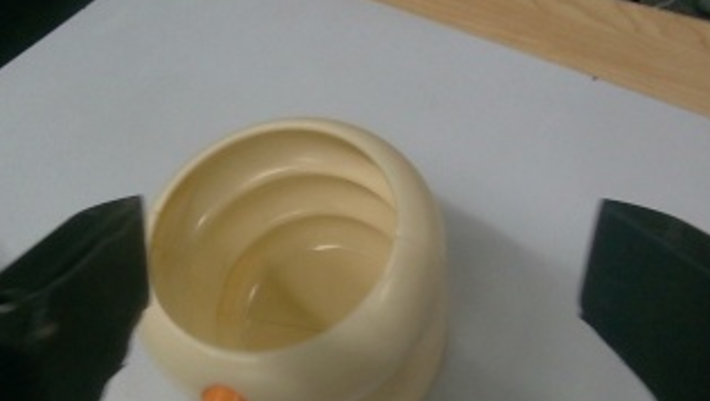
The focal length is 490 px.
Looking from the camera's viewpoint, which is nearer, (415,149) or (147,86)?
(415,149)

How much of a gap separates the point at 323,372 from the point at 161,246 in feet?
0.223

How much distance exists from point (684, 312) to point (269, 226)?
15.0 cm

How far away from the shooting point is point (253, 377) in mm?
125

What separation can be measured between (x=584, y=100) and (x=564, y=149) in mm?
38

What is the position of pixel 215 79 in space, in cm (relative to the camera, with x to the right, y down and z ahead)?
(-9.9, -8.5, 33.9)

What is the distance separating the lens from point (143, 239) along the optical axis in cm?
8.3

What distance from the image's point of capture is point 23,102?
360 millimetres

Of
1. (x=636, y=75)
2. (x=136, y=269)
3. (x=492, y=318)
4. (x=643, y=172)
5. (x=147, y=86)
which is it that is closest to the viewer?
(x=136, y=269)

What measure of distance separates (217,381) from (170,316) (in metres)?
0.024

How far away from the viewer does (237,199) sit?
186mm

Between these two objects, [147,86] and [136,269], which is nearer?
[136,269]

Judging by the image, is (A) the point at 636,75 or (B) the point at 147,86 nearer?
(A) the point at 636,75

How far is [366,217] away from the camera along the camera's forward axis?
0.202 m

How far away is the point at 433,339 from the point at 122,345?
12.4cm

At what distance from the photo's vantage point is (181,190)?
0.164 metres

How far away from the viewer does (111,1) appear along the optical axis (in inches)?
16.54

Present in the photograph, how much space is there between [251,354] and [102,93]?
30.2 cm

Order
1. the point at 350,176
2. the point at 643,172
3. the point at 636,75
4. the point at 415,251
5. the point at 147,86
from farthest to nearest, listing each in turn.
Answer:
1. the point at 147,86
2. the point at 636,75
3. the point at 643,172
4. the point at 350,176
5. the point at 415,251

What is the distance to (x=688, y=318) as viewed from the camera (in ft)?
0.235

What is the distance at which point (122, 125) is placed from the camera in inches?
12.92

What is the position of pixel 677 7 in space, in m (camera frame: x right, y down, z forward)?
(0.739, -0.444, 1.179)

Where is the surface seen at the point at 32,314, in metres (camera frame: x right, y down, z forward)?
(-0.039, 0.014, 0.056)
